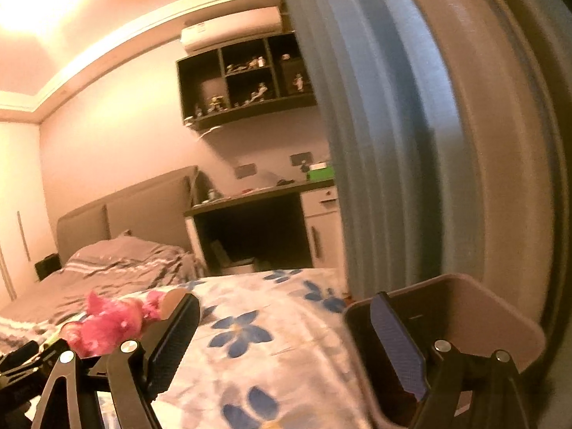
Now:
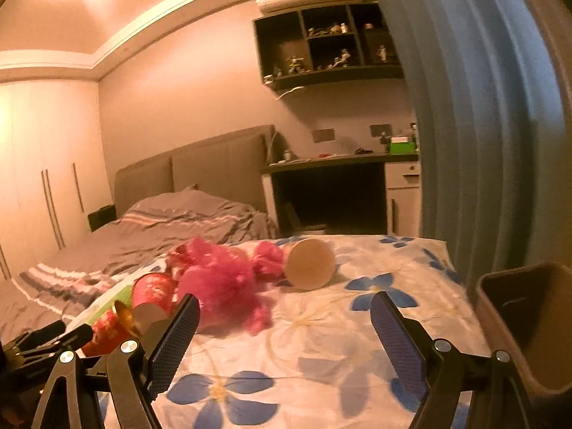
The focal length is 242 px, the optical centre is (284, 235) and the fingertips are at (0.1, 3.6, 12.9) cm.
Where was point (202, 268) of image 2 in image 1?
[95, 317]
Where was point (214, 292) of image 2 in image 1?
[104, 335]
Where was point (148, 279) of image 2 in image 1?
[68, 327]
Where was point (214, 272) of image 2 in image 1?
[103, 319]
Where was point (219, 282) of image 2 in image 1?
[108, 328]
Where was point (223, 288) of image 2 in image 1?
[111, 332]
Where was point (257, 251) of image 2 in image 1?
[147, 299]
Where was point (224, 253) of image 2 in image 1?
[112, 304]
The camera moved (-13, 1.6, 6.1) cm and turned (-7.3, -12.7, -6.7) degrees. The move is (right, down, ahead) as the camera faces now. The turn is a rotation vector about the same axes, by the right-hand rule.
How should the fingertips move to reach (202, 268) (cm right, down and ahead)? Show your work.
Match in image 1: (95, 317)
Lens distortion: too large to triangulate
Estimated depth: about 26.6 cm
Right of the camera: about -9.4 cm
Down from the camera: about 3.9 cm
Offset = (right, down, depth) - fingertips = (-9.4, 3.9, 26.6) - (0.1, 3.6, 12.9) = (-9.5, 0.3, 13.7) cm
Between the fingers? no
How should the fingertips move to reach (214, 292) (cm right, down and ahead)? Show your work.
Match in image 1: (104, 335)
Lens distortion: too large to triangulate
Estimated depth: about 26.3 cm
Right of the camera: about -8.0 cm
Down from the camera: about 6.5 cm
Offset = (right, down, depth) - fingertips = (-8.0, 6.5, 26.3) - (0.1, 3.6, 12.9) = (-8.1, 2.9, 13.4) cm
Between the fingers? no
